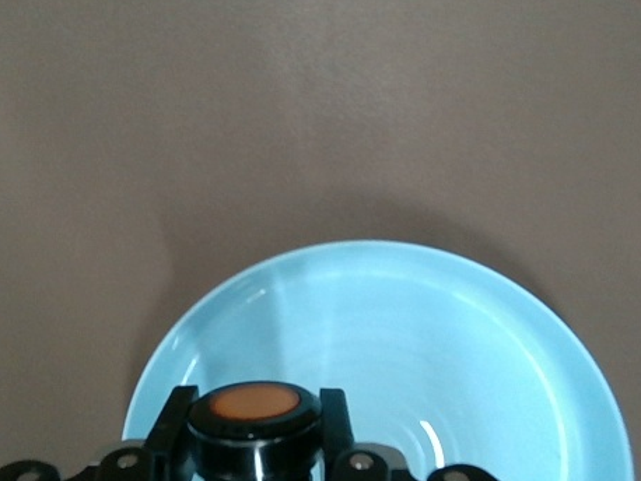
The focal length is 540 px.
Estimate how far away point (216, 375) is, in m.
0.21
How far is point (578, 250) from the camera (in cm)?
20.1
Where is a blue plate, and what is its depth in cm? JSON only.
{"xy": [456, 367], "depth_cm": 20.5}
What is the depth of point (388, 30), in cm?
19.8
